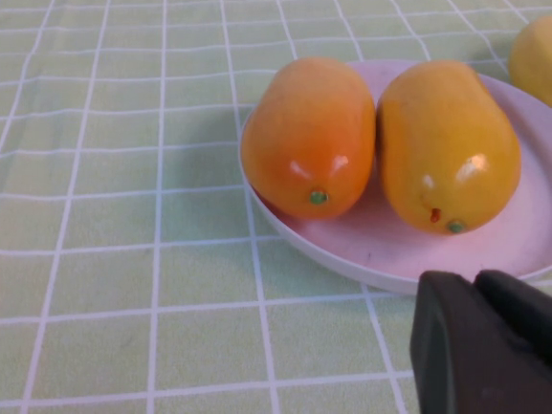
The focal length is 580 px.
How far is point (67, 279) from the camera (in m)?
0.276
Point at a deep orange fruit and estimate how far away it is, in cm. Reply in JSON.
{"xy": [312, 138], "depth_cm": 25.6}
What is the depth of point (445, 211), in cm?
25.0
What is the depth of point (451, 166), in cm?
24.7
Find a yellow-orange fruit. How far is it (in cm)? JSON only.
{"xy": [447, 146], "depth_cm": 25.2}
